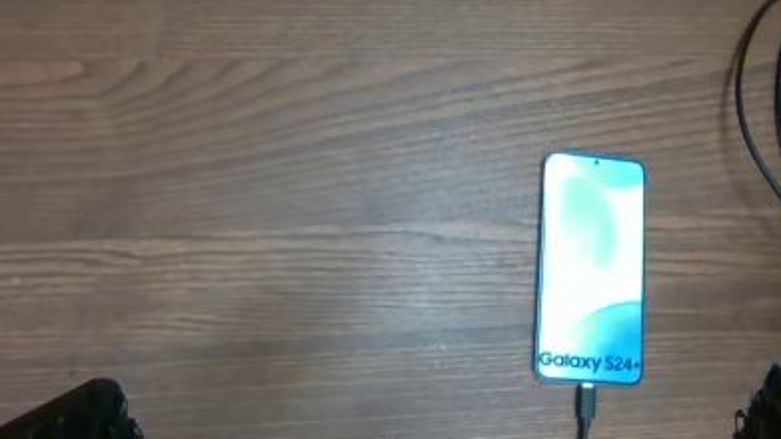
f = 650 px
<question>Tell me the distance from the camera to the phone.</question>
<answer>44.9 centimeters.</answer>
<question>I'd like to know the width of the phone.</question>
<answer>7.4 centimeters.</answer>
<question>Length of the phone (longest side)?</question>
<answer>15.7 centimeters.</answer>
